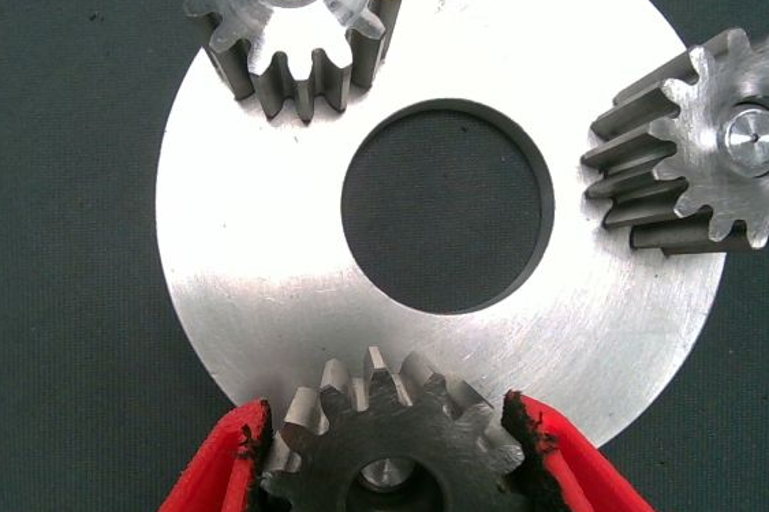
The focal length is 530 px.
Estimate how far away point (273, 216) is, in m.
0.122
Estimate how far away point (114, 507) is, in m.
0.130
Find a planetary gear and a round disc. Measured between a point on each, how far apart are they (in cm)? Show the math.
Planetary gear: pixel (298, 26), depth ~ 9.5 cm
Round disc: pixel (522, 43), depth ~ 12.1 cm
Gap across the image ~ 5.1 cm
Depth gap = 12.1 - 9.5 = 2.6 cm
Distance = sqrt(gap across the image**2 + depth gap**2) = sqrt(5.1**2 + 2.6**2) = 5.7 cm
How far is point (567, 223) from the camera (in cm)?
12.3
